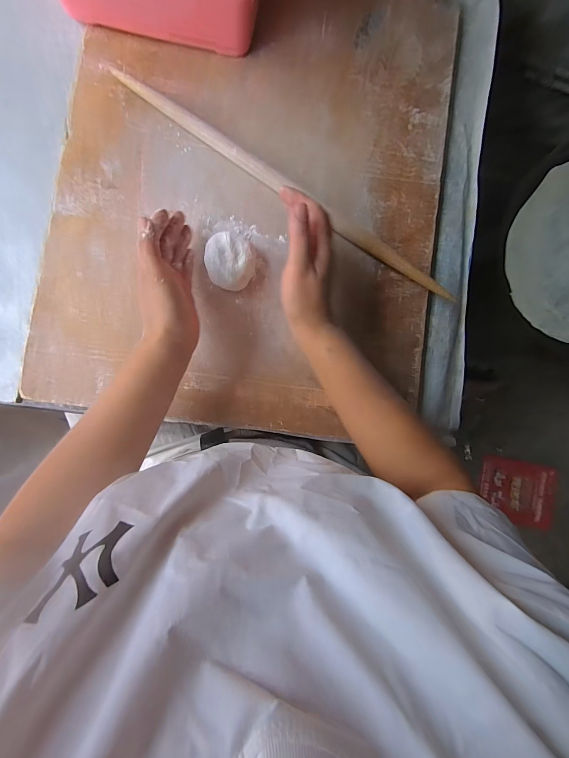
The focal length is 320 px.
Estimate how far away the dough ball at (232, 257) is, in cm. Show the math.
Edge pixels: (229, 230), (229, 291)
Real size ≈ 7.1 cm
Size in pixels = 291 - 230 = 61 px
Depth = focal length * real size / size in pixels = 320 * 7.1 / 61 = 37.2 cm
